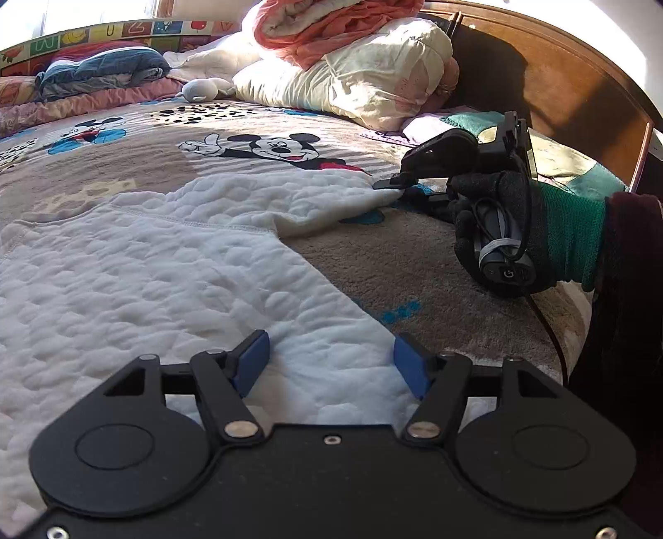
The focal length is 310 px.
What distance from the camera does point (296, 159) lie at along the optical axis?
41.8 cm

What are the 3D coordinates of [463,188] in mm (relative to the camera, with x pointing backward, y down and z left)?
(-251, -70, -115)

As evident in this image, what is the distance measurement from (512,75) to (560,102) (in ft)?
0.571

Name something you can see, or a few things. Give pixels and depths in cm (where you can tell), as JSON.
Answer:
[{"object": "heaped cream duvet", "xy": [364, 79], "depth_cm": 64.2}, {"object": "Mickey Mouse blanket", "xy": [434, 265], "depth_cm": 24.9}, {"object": "wooden headboard", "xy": [579, 95]}]

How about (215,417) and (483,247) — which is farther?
(483,247)

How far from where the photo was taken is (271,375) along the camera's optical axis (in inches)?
5.24

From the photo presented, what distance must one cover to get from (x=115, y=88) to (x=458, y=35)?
4.108ft

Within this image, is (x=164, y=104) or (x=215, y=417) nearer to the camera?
(x=215, y=417)

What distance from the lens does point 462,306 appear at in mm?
214

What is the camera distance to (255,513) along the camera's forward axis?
0.038 meters

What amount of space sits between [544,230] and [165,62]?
1305 mm

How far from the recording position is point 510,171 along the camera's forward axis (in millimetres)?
221

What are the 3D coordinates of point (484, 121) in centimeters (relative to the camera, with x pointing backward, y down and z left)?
(-62.1, -35.2, -36.4)

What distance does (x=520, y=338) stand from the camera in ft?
0.639

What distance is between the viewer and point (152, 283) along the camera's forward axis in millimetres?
160

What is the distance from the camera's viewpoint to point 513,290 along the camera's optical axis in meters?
0.222

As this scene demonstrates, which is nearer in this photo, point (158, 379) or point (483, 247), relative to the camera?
point (158, 379)

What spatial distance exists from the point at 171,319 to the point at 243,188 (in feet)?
0.513
